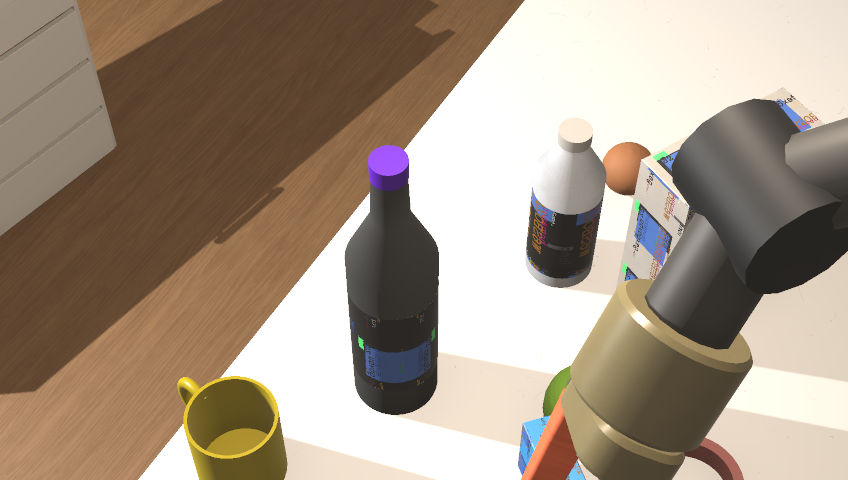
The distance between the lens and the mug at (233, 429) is 1150mm.
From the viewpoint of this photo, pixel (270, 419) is 1117mm away.
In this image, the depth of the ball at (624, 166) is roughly 1284mm.
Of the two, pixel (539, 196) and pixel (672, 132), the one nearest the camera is pixel (539, 196).
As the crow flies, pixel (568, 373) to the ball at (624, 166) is 265mm.
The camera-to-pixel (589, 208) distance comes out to 1164mm.
